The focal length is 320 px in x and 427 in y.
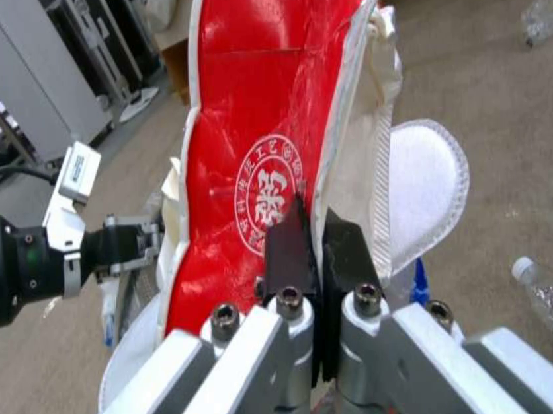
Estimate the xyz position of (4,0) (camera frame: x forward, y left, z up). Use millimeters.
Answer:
(1962, 1628, 925)

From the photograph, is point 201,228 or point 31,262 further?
point 31,262

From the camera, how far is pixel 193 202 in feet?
0.50

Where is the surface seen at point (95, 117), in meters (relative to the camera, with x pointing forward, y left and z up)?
(2.387, 1.332, 0.496)

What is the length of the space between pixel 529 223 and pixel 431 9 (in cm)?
107.0

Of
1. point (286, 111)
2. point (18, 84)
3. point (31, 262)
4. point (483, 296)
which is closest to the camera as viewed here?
point (286, 111)

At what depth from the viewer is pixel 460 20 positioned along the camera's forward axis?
1.24m

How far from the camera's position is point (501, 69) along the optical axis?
3.120 ft

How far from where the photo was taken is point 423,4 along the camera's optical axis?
4.891 feet

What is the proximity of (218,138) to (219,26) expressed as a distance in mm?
38

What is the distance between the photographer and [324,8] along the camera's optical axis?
12.1cm

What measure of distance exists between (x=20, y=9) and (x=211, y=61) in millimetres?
2600

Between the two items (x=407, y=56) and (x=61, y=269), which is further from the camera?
(x=407, y=56)

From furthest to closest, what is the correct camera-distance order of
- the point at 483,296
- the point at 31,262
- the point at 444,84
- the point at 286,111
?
the point at 444,84
the point at 483,296
the point at 31,262
the point at 286,111

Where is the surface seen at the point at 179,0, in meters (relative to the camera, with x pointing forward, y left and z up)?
(1.740, 0.517, 0.826)

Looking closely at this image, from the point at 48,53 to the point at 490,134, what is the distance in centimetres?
252.8

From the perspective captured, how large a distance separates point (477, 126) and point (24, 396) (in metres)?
1.42

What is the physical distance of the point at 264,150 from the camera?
138 millimetres

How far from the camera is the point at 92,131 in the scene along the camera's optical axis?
92.67 inches

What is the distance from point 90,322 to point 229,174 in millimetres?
1122

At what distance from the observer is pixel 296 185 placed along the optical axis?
12.8 cm

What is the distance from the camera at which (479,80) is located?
96.4 centimetres
